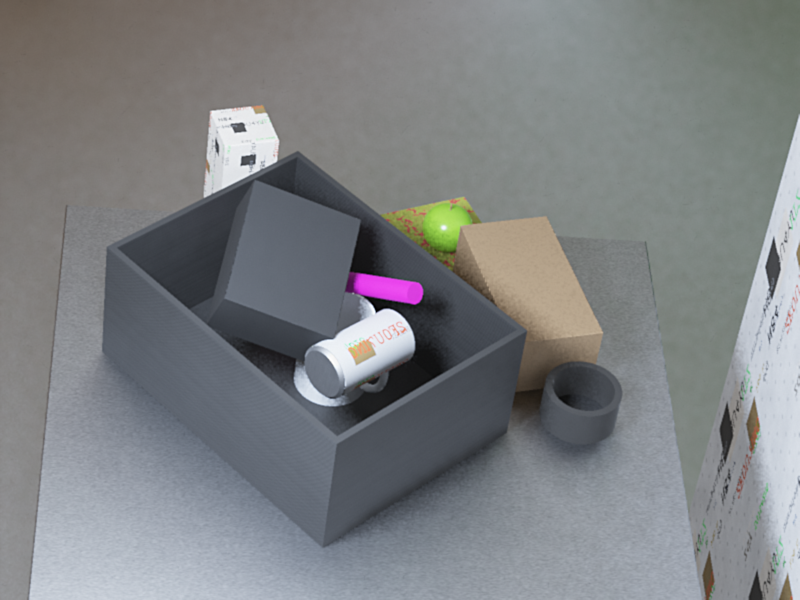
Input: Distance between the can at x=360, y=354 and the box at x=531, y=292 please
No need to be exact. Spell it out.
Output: Thirty-one centimetres
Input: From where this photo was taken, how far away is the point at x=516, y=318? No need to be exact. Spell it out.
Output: Three hundred nine centimetres
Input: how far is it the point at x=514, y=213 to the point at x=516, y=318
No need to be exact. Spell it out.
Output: One hundred forty-eight centimetres
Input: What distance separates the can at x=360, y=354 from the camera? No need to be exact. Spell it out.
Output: Two hundred ninety-one centimetres
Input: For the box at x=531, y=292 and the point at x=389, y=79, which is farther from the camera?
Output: The point at x=389, y=79
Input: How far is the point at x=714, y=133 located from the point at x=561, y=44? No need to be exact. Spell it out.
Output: Thirty-seven centimetres
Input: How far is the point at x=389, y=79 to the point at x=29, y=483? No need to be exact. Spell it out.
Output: One hundred twenty-three centimetres
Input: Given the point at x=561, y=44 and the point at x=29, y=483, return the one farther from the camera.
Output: The point at x=561, y=44
